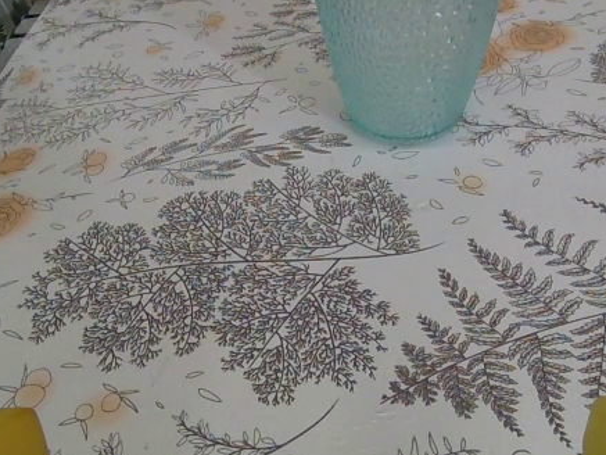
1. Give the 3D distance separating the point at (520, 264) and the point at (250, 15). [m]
roughly 0.236 meters
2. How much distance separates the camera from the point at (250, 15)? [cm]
About 34.0 centimeters from the camera.
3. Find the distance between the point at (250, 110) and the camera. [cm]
Maybe 27.4 centimeters.
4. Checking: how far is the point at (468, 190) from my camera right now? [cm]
That's 21.8 centimeters.
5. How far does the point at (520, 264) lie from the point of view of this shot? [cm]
Close to 19.2 centimeters.
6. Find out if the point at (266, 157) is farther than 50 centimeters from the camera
No
